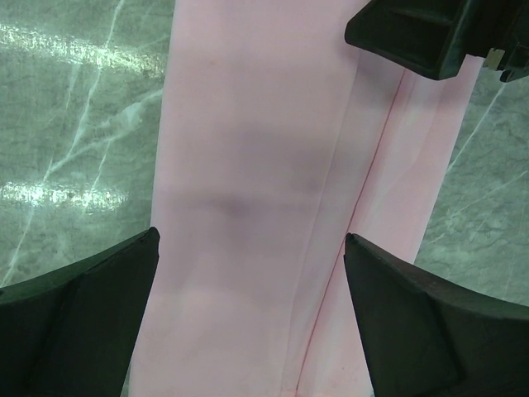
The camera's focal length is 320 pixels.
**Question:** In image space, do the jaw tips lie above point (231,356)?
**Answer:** Yes.

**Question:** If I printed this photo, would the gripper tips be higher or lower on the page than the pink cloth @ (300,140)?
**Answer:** Lower.

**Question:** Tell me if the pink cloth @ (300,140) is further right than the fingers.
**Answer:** Yes.

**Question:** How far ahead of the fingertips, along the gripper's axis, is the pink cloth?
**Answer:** Roughly 4.5 inches.

